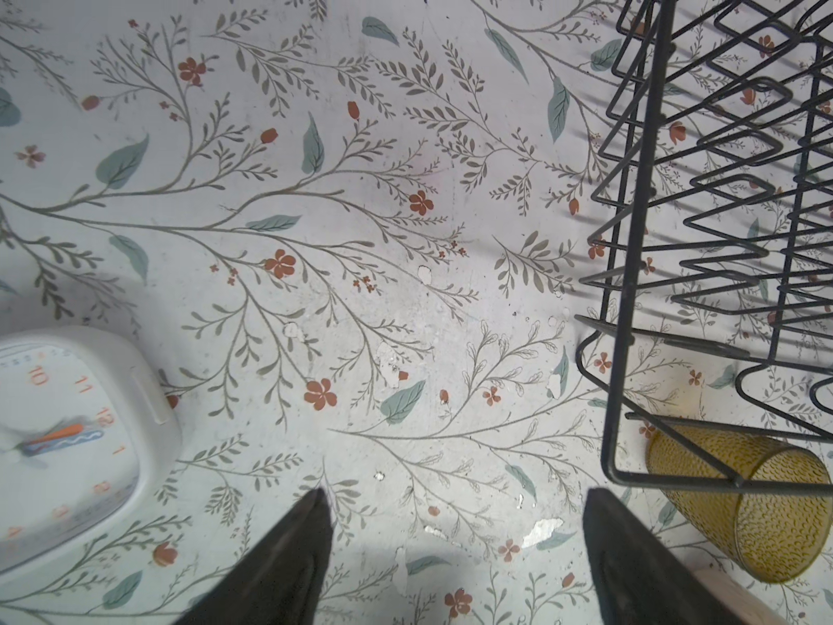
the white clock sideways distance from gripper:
Left by 6.8 in
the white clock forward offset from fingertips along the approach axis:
2.2 in
